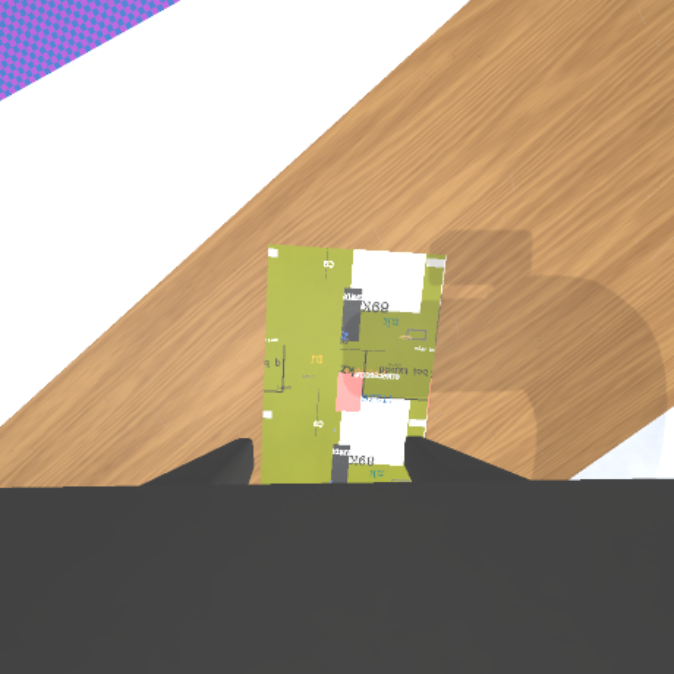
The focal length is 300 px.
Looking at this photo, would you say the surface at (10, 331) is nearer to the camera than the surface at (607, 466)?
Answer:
Yes
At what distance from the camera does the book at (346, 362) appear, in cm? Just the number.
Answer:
22.0
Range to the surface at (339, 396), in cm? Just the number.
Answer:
22.1
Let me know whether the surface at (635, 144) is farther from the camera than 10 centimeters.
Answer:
Yes
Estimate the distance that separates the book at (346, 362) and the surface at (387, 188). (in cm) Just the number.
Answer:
12.4
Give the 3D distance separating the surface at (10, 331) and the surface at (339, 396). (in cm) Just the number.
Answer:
24.8
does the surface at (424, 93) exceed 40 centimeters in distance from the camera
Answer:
No
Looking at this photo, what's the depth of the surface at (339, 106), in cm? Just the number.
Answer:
21.9
